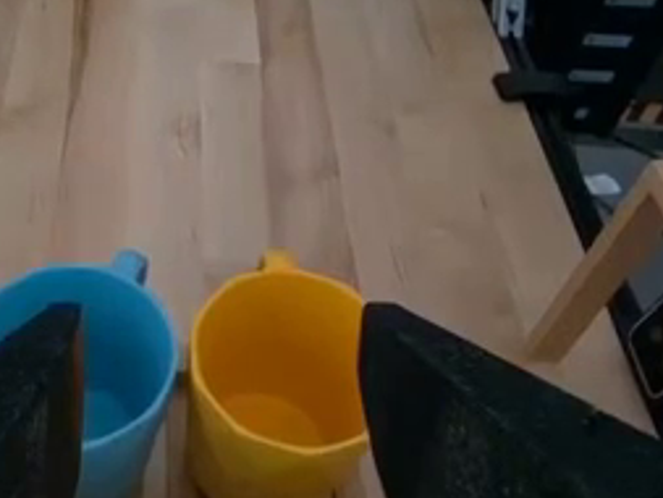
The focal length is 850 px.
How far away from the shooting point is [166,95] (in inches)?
23.47

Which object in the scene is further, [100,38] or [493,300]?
[100,38]

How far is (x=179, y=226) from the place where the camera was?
0.520m

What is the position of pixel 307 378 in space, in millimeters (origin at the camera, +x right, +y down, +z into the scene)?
(-13, 63, 427)

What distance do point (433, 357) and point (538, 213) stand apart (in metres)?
0.519

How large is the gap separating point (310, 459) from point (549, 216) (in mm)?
315

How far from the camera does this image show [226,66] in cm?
63.2

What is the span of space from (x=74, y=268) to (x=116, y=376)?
66 mm

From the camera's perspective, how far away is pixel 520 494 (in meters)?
0.075

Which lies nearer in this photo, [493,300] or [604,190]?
[493,300]

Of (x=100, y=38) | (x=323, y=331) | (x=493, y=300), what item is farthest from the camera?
(x=100, y=38)

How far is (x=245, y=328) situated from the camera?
398 millimetres

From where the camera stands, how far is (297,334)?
0.409m

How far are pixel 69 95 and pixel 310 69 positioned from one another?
18.6cm

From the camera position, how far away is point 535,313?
53.9cm

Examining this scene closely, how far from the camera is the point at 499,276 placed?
552 mm

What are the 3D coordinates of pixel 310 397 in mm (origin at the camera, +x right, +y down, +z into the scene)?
(-12, 73, 433)

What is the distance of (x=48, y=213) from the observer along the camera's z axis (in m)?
0.502

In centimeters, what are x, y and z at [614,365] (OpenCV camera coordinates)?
(15.5, 6.5, 52.3)

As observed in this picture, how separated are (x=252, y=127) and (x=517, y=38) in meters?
0.256

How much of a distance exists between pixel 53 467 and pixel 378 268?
45.3cm

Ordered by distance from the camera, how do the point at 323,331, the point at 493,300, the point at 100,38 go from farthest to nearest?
the point at 100,38 > the point at 493,300 > the point at 323,331
